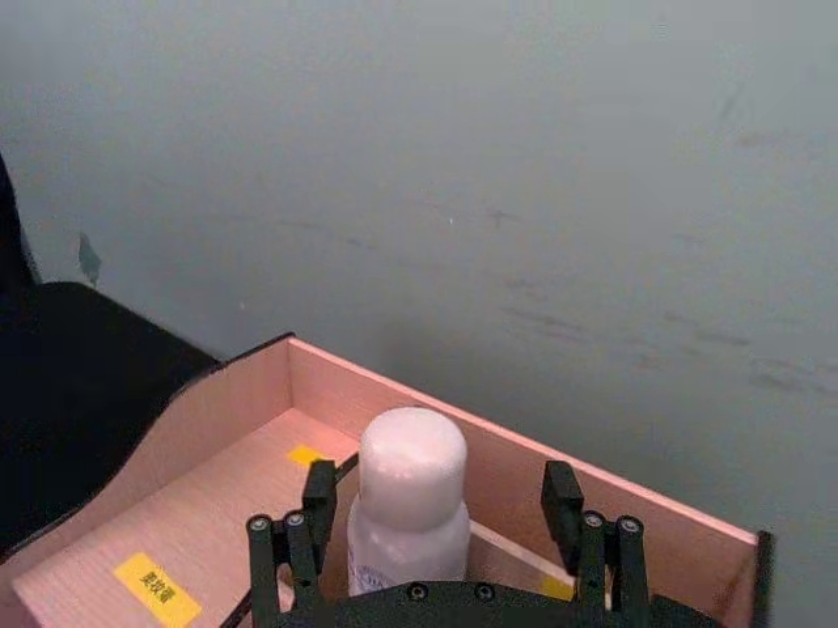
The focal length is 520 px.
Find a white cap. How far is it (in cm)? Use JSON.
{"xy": [411, 454], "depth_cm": 16.1}
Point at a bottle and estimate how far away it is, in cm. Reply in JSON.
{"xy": [409, 516], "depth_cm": 16.2}
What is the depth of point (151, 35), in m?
0.456
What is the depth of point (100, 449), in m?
0.435
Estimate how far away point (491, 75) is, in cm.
28.4
